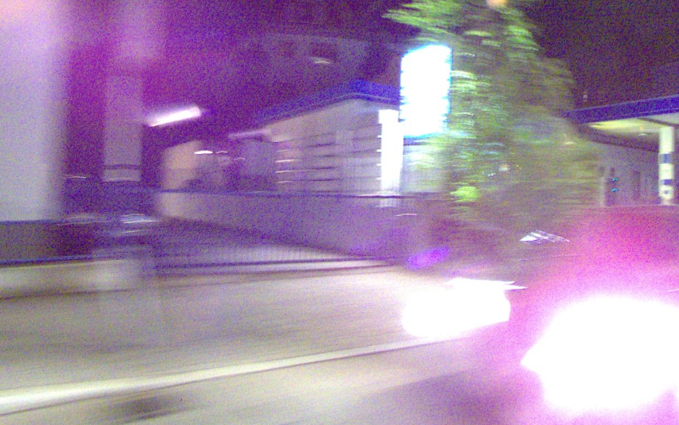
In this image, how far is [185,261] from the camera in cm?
931

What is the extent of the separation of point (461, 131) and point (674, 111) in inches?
900

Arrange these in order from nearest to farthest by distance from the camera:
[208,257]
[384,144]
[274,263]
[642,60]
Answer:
[208,257] < [274,263] < [384,144] < [642,60]

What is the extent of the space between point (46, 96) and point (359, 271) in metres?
6.23

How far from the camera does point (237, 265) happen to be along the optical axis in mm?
9295

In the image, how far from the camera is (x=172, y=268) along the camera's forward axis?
871cm

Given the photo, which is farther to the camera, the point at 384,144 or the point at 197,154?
the point at 197,154

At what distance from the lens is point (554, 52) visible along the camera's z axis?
28.0ft

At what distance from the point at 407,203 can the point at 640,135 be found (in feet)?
106

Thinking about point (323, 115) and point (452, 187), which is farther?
point (323, 115)

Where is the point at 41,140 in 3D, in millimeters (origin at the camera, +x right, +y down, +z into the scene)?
(-5236, -1213, 9612)

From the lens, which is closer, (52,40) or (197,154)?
(52,40)

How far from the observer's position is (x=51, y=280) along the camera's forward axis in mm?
7521

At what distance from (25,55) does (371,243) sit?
7504 mm

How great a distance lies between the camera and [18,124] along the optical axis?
30.9ft

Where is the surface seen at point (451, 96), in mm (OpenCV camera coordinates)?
(2059, -2060, 10267)

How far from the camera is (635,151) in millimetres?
36131

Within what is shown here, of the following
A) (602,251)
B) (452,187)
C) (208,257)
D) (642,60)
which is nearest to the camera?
(602,251)

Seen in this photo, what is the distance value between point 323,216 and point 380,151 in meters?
2.29

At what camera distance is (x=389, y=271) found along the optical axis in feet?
31.3

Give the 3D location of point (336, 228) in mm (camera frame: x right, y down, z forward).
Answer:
(-69, 372, 13464)

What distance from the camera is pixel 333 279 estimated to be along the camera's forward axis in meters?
8.47

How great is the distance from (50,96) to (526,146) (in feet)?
28.1
